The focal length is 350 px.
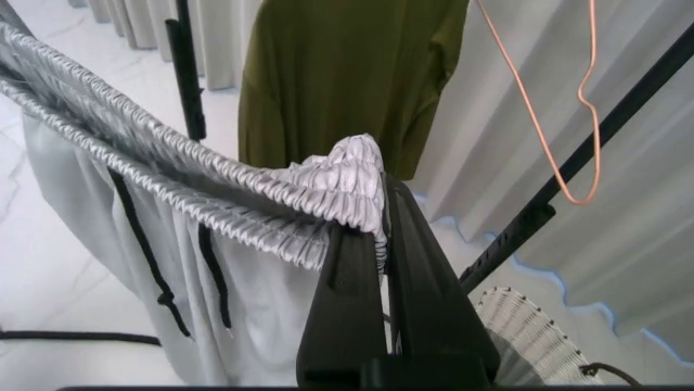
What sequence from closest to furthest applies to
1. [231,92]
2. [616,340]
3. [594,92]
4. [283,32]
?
[283,32], [594,92], [616,340], [231,92]

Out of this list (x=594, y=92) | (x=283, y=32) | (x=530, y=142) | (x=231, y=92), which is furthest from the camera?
(x=231, y=92)

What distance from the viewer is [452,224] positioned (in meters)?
1.42

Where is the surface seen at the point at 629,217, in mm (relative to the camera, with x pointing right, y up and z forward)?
(876, -67, 1056)

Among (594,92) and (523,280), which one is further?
(523,280)

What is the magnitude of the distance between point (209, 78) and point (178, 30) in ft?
3.48

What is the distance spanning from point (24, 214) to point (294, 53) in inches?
49.25

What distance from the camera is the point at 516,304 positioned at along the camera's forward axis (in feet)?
2.56

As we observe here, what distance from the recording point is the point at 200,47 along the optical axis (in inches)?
62.79

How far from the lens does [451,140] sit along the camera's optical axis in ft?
4.06

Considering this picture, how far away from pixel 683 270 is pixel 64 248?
189.3 centimetres

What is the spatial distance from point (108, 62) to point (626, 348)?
2516mm

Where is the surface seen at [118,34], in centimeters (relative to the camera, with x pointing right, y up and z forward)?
(-118.9, 85.7, 183.9)

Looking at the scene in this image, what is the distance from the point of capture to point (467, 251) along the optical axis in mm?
1357

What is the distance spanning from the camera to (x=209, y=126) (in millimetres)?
1550

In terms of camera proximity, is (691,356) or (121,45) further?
(121,45)

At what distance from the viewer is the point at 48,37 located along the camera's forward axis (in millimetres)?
1723

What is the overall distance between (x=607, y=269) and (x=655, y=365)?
0.41 meters

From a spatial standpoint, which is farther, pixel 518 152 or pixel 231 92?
pixel 231 92

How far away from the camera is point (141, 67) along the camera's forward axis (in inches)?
67.71

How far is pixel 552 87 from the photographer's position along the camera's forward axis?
3.062 ft

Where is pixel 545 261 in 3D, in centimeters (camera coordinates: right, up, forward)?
(76.6, -24.7, 131.2)

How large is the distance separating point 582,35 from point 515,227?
592 millimetres
